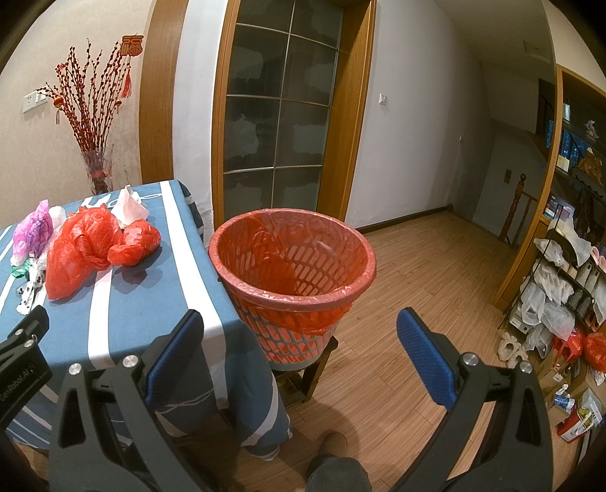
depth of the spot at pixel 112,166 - 0.74 metres
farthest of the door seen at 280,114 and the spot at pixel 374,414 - The door seen at 280,114
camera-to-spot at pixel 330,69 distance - 1.38 metres
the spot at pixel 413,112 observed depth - 1.74 metres
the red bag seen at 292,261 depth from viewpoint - 0.55 metres
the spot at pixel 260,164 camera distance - 1.52 metres
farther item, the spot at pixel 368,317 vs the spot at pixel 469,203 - The spot at pixel 469,203
